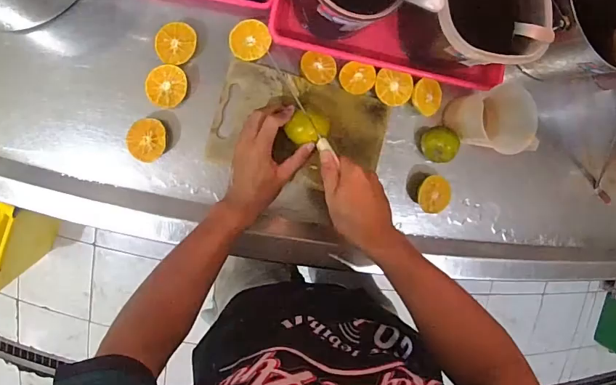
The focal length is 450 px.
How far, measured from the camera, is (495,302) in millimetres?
1663

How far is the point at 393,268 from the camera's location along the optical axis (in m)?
0.497

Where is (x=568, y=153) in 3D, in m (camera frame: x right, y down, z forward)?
(0.477, -0.054, 0.718)

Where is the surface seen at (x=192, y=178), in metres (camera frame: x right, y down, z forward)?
(-0.161, -0.017, 0.614)

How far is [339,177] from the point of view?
0.561 meters

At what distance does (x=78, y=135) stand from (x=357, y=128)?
405mm

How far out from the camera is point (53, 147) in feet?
1.883

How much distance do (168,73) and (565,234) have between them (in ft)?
2.405

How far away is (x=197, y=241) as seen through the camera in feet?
1.718

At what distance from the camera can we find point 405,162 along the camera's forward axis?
671 mm

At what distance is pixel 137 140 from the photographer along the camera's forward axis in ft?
1.873

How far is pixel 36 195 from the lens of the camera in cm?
57.9

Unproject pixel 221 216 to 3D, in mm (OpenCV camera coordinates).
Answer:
(-107, 31, 551)

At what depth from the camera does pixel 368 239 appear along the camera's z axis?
508 mm
